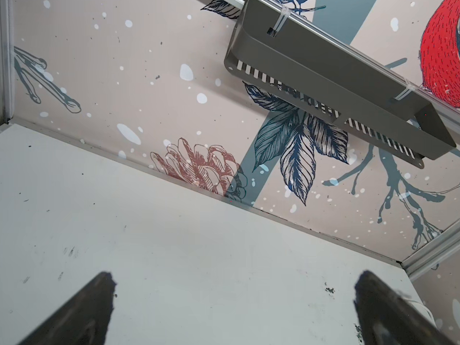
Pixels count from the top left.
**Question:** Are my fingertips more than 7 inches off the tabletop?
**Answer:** yes

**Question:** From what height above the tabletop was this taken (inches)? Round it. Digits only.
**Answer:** 17

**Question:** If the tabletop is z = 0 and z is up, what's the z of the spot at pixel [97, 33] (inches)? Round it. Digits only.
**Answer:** 9

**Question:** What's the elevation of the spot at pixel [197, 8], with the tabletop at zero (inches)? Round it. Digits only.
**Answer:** 14

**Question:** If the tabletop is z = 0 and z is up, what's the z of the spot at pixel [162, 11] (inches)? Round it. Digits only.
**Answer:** 13

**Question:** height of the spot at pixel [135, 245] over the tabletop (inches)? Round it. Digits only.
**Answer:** 0

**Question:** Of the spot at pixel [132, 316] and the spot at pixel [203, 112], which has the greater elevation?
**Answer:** spot at pixel [203, 112]

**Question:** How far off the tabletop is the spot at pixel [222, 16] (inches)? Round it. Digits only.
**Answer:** 14

